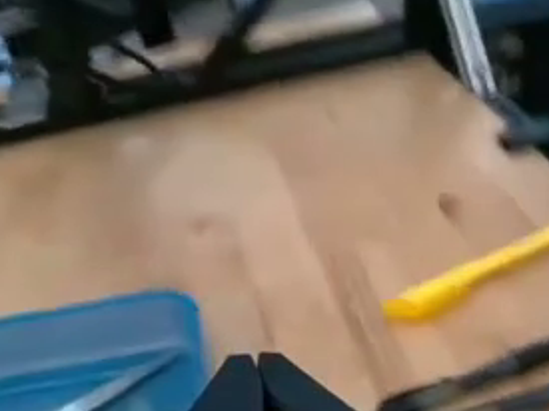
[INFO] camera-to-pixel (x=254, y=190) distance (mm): 531
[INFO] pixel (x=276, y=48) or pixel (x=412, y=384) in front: pixel (x=412, y=384)
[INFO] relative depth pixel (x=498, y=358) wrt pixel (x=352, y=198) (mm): -144
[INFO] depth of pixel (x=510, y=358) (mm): 355
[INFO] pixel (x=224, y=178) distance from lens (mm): 552
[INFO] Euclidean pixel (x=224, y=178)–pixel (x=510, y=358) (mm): 278
